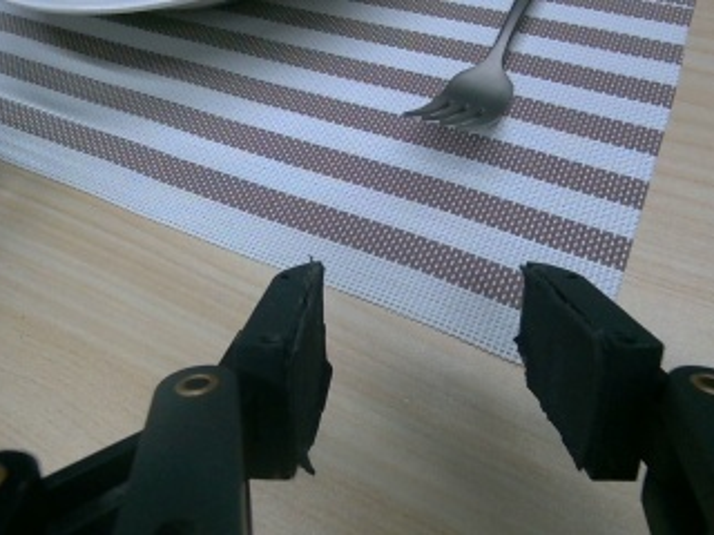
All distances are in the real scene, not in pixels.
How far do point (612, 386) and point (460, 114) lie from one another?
0.119m

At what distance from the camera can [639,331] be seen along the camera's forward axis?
0.069 m

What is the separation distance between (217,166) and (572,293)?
0.133 m

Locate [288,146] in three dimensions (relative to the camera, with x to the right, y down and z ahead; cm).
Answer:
(-2.4, -4.3, 17.4)

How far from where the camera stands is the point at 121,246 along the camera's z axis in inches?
6.42

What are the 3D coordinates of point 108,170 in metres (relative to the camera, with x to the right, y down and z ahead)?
(-0.090, -0.035, 0.181)

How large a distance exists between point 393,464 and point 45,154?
0.564 feet

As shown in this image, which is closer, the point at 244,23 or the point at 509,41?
the point at 509,41

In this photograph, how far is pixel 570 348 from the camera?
7.6 centimetres

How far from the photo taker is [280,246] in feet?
0.505

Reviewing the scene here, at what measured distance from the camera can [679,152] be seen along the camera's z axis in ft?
0.492

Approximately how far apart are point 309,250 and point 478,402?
6.7cm

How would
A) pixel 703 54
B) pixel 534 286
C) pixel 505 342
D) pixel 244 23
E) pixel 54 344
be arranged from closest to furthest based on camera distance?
pixel 534 286 → pixel 505 342 → pixel 54 344 → pixel 703 54 → pixel 244 23

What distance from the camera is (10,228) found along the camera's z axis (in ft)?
0.570

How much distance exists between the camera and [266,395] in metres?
0.068

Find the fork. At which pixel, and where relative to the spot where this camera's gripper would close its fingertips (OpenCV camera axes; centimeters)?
(474, 90), offset (2.7, -6.9, 5.6)

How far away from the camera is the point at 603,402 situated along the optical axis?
0.222ft

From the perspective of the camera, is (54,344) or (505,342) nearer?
(505,342)
